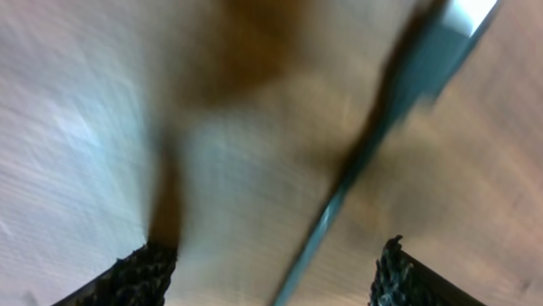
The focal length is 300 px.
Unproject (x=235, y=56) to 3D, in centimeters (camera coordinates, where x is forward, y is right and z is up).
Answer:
(6.5, -0.8, 2.1)

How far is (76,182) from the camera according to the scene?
3.20 inches

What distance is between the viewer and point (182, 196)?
86 millimetres

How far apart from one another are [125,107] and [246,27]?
34 mm

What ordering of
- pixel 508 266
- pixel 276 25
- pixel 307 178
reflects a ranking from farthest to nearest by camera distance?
pixel 508 266
pixel 307 178
pixel 276 25

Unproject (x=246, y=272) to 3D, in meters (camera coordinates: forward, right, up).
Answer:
(0.106, -0.009, -0.043)

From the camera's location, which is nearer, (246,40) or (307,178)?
(246,40)

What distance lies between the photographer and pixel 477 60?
68mm

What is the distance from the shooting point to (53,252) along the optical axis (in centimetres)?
9.6

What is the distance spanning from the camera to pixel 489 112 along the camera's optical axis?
75 millimetres

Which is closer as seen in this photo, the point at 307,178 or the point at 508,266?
the point at 307,178

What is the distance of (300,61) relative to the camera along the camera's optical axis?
0.066 m

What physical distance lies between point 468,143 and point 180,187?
0.082 meters

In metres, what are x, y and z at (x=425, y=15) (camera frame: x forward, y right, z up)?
(0.062, 0.033, 0.030)

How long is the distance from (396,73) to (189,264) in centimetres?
8.8

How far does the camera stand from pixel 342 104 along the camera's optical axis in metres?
0.072

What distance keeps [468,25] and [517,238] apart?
0.274 feet

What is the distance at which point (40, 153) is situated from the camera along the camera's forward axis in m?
0.076

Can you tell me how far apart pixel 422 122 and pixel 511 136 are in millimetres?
27

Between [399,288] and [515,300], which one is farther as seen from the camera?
[515,300]

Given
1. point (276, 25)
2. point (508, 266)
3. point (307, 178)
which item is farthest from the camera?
point (508, 266)

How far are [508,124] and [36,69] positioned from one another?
11.7 centimetres

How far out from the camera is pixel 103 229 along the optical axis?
91 millimetres
